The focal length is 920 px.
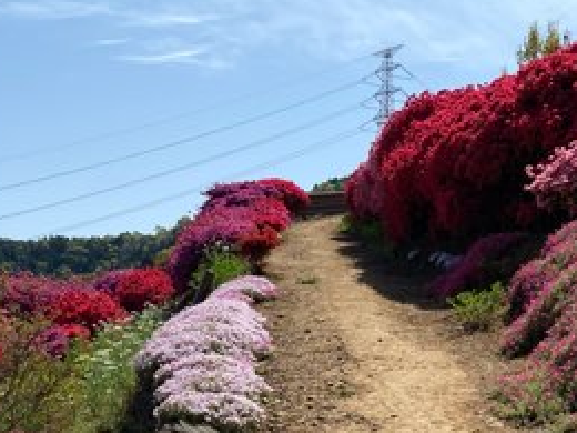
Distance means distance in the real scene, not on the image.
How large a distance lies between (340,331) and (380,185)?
34.0ft

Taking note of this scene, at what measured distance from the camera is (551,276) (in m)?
13.7

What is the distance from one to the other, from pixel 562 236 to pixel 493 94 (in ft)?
19.8

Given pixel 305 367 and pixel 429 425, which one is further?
pixel 305 367

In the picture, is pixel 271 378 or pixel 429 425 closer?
pixel 429 425

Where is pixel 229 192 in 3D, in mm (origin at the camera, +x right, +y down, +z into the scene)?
(-2148, -836, 33056)

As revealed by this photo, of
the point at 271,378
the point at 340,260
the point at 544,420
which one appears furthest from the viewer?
the point at 340,260

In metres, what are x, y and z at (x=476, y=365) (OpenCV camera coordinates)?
(2.45, 1.99, 12.35)

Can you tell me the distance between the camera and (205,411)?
978cm

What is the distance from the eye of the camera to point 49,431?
10187mm

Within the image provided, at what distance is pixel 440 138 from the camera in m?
20.5

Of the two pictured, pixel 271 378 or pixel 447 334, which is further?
pixel 447 334

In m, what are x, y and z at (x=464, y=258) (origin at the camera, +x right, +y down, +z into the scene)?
(3.23, 0.82, 17.51)

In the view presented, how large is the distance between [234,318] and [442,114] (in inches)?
393

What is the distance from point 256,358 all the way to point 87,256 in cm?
5352

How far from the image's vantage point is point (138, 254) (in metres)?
56.3

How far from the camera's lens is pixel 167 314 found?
67.3 ft

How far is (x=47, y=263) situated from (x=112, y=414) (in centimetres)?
5275

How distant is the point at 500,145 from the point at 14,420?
476 inches

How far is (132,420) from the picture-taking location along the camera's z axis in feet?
41.2

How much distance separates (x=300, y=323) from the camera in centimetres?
1542

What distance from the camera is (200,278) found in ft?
69.3

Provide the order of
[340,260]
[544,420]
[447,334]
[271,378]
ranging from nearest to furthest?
[544,420] → [271,378] → [447,334] → [340,260]
